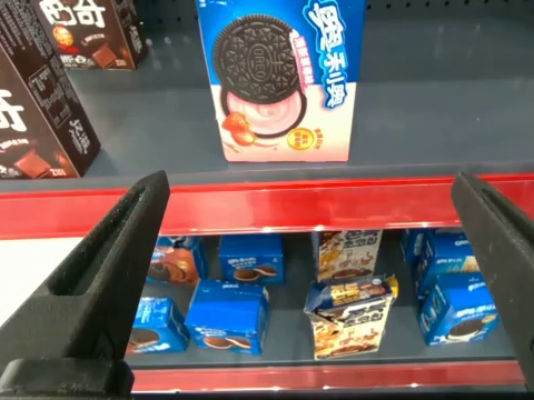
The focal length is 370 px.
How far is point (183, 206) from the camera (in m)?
0.268
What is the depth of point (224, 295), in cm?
55.1
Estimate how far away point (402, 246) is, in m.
0.676
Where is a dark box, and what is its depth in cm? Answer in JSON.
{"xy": [2, 95], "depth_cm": 22.2}
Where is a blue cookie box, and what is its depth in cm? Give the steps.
Location: (282, 77)
Endpoints: (209, 81), (357, 81)
Apparent size = 357 - 209 = 148 px
True size ≈ 9.2 cm
Distance from the camera = focal length * true size / apparent size = 370 * 9.2 / 148 = 23.0 cm
